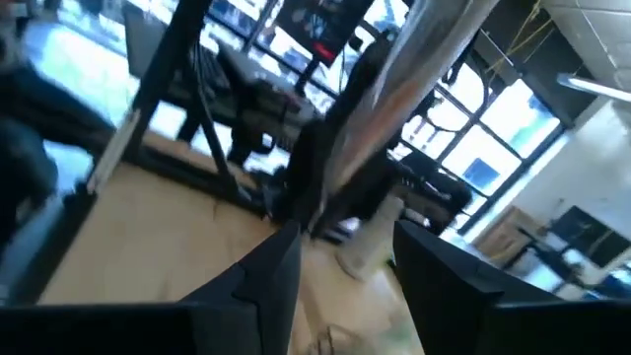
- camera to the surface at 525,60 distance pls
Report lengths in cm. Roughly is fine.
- 405 centimetres or so.
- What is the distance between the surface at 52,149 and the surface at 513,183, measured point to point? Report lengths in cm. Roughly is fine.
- Around 555 centimetres, point to point.
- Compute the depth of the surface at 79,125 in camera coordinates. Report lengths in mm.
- 559 millimetres, roughly.
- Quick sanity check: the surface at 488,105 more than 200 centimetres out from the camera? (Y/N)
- Y
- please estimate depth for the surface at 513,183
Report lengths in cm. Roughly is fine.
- Somewhere near 490 centimetres.
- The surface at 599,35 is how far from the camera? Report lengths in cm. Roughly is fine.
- That's 356 centimetres.
